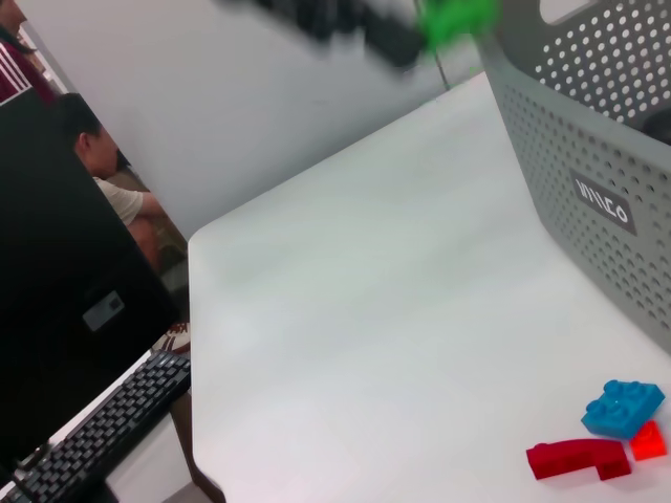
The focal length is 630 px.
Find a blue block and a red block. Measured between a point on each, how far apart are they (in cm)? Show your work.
Blue block: at (625, 406), depth ≈ 32.8 cm
Red block: at (550, 460), depth ≈ 32.6 cm
Offset in the image plane ≈ 4.7 cm
Depth offset = 32.8 - 32.6 = 0.2 cm
Distance = √(offset in the image plane² + depth offset²) = √(4.7² + 0.2²) = 4.7 cm
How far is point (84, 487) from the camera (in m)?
0.791
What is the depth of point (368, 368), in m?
0.457
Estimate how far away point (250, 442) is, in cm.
45.5
